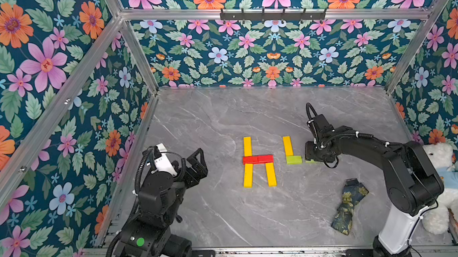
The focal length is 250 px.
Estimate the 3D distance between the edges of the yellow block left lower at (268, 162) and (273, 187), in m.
0.09
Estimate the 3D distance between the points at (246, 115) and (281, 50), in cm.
32.9
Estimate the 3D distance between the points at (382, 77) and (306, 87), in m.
0.37
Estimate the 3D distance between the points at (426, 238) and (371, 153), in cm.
48.1
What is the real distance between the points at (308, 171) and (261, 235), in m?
0.29
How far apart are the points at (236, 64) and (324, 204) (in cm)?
71.0
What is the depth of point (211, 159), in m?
0.99
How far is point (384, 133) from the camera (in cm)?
105.6
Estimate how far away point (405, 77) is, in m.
1.15
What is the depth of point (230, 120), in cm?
110.9
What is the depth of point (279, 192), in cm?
89.8
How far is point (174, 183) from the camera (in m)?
0.52
